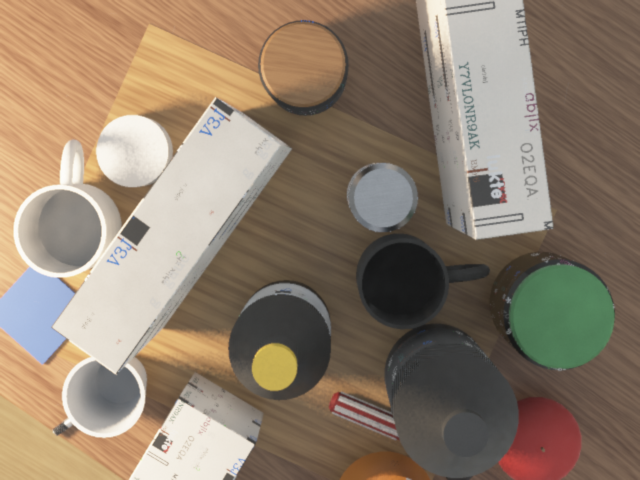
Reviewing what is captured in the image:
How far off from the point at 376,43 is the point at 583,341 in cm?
31.6

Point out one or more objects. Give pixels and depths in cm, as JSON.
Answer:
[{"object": "tile", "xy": [35, 312], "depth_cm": 140.5}]

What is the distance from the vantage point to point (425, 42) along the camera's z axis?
1.35m

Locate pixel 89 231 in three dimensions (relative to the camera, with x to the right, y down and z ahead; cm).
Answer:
(-19.5, -0.7, 140.1)

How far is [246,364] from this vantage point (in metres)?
1.19

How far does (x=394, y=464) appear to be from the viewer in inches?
53.07

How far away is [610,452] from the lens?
4.634 ft

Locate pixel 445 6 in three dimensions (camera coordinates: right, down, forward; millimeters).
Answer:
(84, -157, 1112)

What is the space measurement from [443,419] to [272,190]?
35.1 centimetres

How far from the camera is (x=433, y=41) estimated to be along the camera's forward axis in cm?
125.7

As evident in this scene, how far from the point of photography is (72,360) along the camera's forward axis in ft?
4.63

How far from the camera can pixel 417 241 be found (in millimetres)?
1307

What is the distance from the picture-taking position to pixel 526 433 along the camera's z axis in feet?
4.42

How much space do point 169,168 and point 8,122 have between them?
0.35 metres

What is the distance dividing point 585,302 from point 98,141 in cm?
41.7

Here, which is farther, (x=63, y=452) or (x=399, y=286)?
(x=63, y=452)

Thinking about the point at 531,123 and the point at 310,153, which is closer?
the point at 531,123
